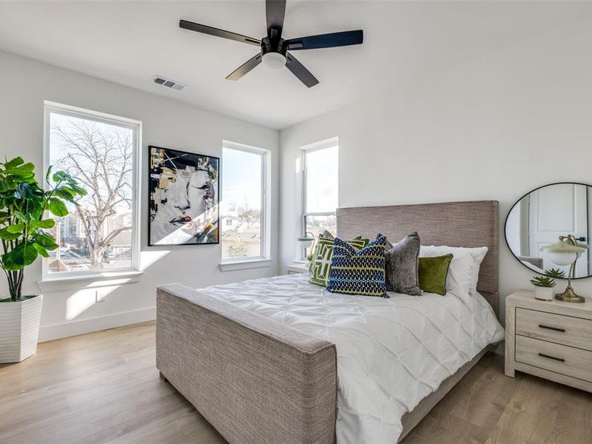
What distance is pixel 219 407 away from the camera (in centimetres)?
154

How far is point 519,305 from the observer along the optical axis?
2.12 metres

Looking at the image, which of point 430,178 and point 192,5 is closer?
point 192,5

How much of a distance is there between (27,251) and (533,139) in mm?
4152

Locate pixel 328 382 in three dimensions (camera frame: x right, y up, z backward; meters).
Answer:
(0.13, -0.61, -1.12)

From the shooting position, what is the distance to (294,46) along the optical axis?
2087mm

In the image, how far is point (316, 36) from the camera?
1970mm

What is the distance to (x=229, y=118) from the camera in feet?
13.8

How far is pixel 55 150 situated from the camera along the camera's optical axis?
120 inches

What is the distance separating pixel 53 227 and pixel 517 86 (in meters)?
4.29

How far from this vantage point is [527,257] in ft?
7.83

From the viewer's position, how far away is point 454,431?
1.58m

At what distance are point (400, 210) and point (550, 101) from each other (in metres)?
1.47

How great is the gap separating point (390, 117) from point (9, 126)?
3.70 m

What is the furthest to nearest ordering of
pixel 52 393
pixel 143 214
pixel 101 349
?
pixel 143 214
pixel 101 349
pixel 52 393

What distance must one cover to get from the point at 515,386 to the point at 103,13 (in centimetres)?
395

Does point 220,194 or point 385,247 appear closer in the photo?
point 385,247

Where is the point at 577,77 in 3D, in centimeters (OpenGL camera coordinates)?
(213, 109, -219)

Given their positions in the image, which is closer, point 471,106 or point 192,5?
point 192,5

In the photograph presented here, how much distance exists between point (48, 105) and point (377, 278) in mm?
3491

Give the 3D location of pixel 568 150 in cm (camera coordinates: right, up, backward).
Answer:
(209, 55, -222)

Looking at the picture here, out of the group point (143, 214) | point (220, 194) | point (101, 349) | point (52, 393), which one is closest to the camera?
point (52, 393)

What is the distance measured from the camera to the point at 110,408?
6.06ft
